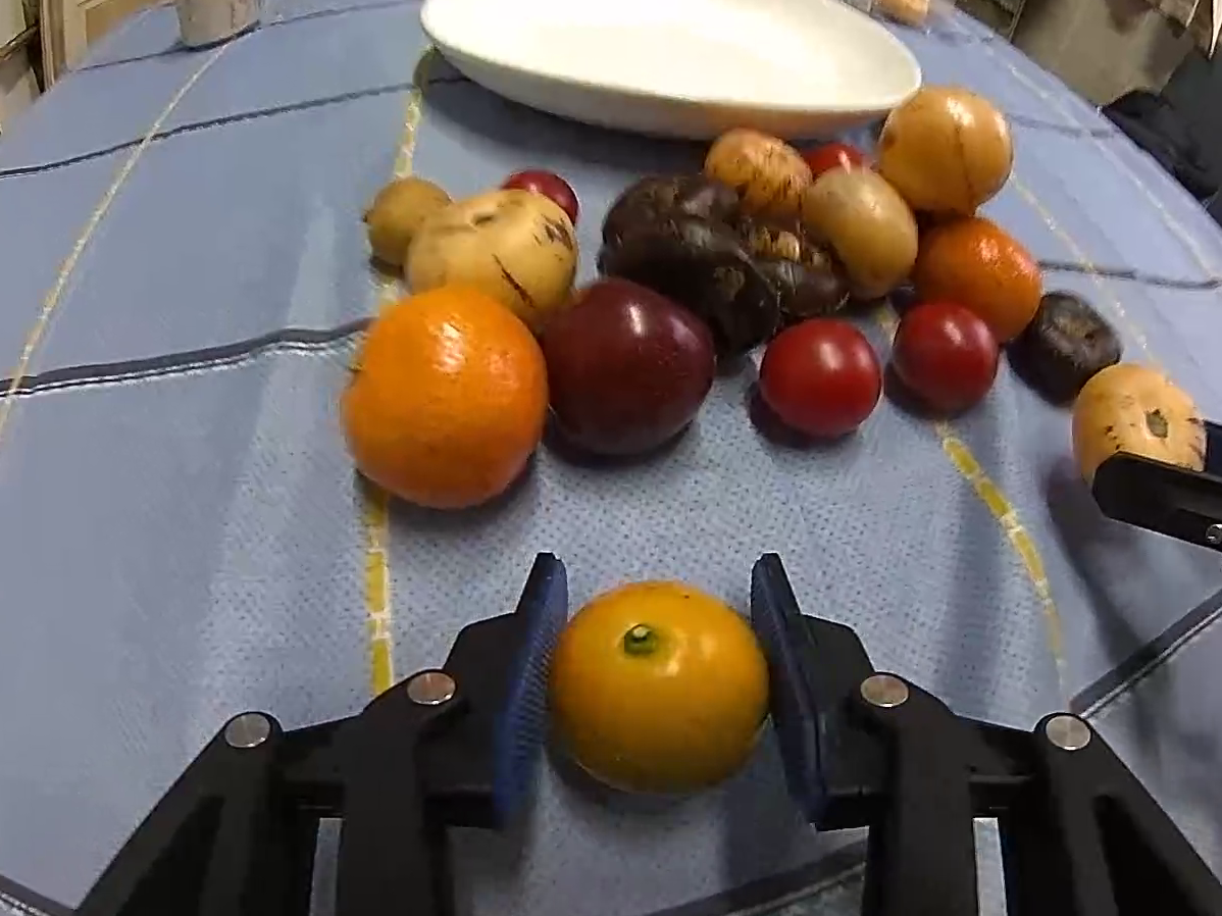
Q: Knock the small red tomato located at [818, 368] into the small tan fruit located at [404, 203]: which way does the small tan fruit located at [404, 203] go on camera, right or left?
A: Left.
Q: If the robot clears objects from right to left in the image, which does it pick first, the small red tomato located at [818, 368] or the small tan fruit located at [404, 203]?
A: The small red tomato.
